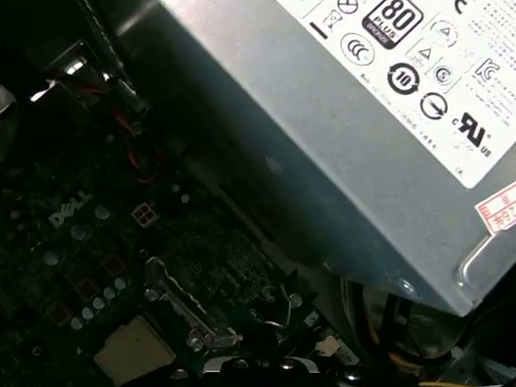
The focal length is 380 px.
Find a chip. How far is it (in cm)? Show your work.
Position in the image: (134, 351)
Opposite edges: (108, 376), (157, 334)
Size in pixels = √((157 - 108)² + (376 - 334)²) = 65 px
Actual size ≈ 3.3 cm
Distance from the camera = focal length · actual size / size in pixels = 380 · 3.3 / 65 = 19.3 cm
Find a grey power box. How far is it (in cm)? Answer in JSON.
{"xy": [368, 77], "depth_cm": 7.7}
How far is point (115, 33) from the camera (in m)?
0.144
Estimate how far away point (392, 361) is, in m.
0.197
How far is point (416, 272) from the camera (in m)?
0.073
